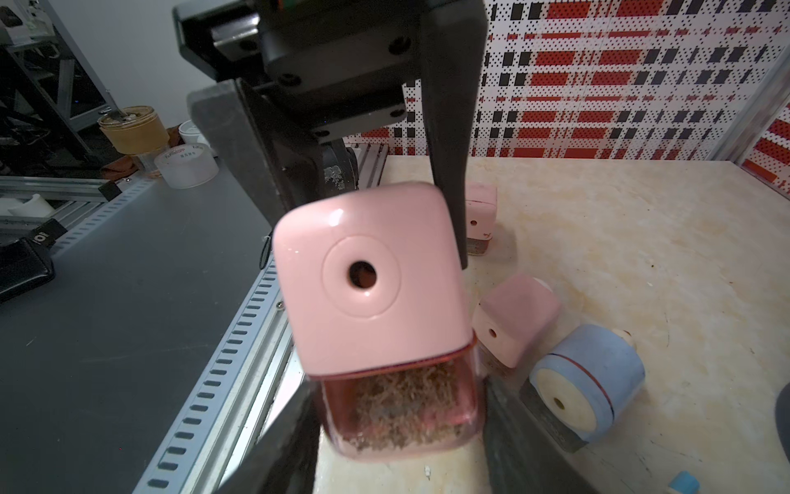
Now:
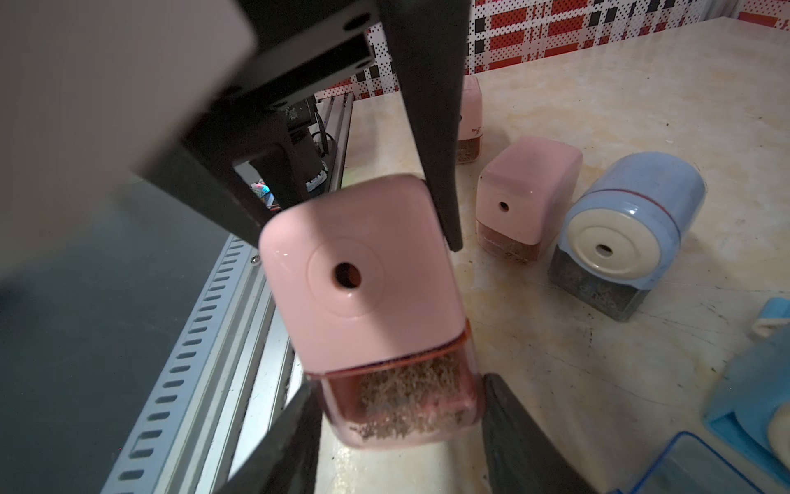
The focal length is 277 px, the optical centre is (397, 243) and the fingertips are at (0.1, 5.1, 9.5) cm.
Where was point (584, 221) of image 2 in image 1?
[546, 375]
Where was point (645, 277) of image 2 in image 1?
[586, 433]
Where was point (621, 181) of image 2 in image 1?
[579, 354]
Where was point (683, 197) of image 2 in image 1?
[623, 382]
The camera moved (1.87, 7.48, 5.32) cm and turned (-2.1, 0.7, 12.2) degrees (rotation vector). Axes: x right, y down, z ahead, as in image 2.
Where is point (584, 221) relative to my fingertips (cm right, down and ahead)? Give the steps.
Same point in image 1: (546, 375)
Lens distortion: small, but non-square pixels can throw off triangulation
Depth: about 16.8 cm
Right of the camera = (x - centre x) * depth / focal length = (584 - 397) * 16.8 / 277 = 11.3 cm
Down from the camera = (y - centre y) * depth / focal length = (221 - 243) * 16.8 / 277 = -1.3 cm
Offset = (right, down, depth) - fingertips = (11.3, -1.3, 16.8) - (0.1, 5.1, 9.5) = (11.2, -6.4, 7.3) cm
If I closed now, would that point be between the fingertips? no
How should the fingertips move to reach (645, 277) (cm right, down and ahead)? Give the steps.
Same point in image 1: (586, 433)
Lens distortion: small, but non-square pixels can throw off triangulation
Depth: about 16.1 cm
Right of the camera = (x - centre x) * depth / focal length = (645 - 397) * 16.1 / 277 = 14.4 cm
Down from the camera = (y - centre y) * depth / focal length = (277 - 243) * 16.1 / 277 = 2.0 cm
Offset = (right, down, depth) - fingertips = (14.4, 2.0, 16.1) - (0.1, 5.1, 9.5) = (14.3, -3.1, 6.6) cm
If I closed now, would that point be between the fingertips? no
